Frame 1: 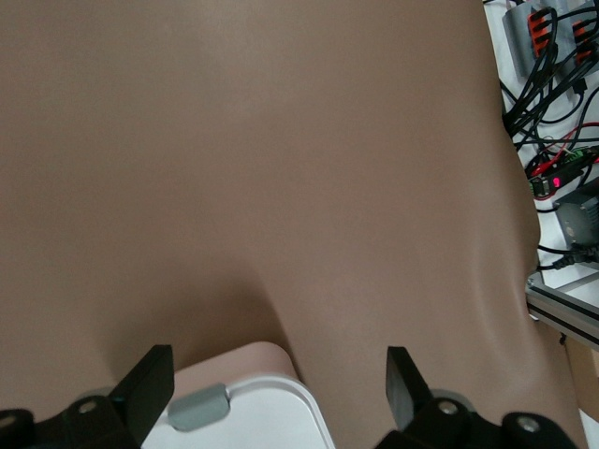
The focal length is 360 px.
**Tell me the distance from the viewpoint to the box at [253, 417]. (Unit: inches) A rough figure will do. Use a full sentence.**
In this image, the depth of the box at [253, 417] is roughly 16in.

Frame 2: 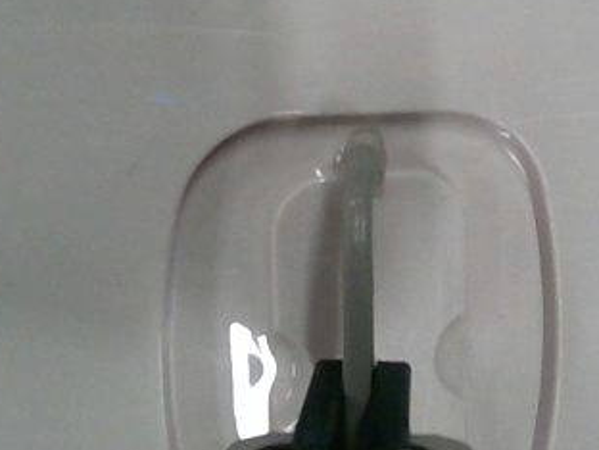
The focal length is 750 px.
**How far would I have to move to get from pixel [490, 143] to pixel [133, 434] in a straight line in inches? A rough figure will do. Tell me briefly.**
distance from pixel [490, 143] to pixel [133, 434] is roughly 5in

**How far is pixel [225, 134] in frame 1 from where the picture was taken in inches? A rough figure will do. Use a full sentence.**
The z-distance from the camera to pixel [225, 134] in frame 1 is 20in.

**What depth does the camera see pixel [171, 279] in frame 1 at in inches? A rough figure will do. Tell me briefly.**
Pixel [171, 279] in frame 1 is at a depth of 20in.

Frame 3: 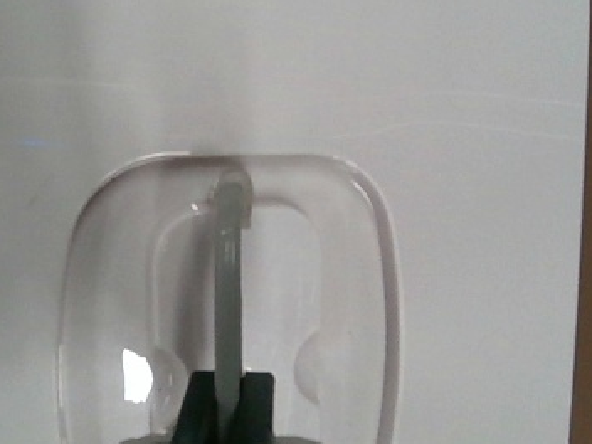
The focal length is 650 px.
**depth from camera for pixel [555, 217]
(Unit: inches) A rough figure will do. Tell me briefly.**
Pixel [555, 217] is at a depth of 8in.

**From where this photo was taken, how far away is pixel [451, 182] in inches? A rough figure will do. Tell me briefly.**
Pixel [451, 182] lies at roughly 8in from the camera.

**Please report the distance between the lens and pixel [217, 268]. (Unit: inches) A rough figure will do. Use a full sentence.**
Relative to the camera, pixel [217, 268] sits at a depth of 7in.

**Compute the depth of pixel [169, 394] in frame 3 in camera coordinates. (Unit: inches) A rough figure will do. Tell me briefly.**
Pixel [169, 394] in frame 3 appears at a camera distance of 7in.

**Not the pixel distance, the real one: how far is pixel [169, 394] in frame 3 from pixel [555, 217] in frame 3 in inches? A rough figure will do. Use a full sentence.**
In the real scene, pixel [169, 394] in frame 3 and pixel [555, 217] in frame 3 are separated by 5in, point to point.

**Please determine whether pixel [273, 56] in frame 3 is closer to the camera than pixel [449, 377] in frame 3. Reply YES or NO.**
YES

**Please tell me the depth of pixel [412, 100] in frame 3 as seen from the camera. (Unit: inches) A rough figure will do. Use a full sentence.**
The estimated depth of pixel [412, 100] in frame 3 from the camera is 8in.

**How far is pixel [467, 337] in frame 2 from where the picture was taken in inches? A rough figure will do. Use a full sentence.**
The distance from the camera to pixel [467, 337] in frame 2 is 8in.

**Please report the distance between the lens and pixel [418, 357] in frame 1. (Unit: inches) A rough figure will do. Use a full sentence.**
In camera coordinates, pixel [418, 357] in frame 1 has a depth of 23in.

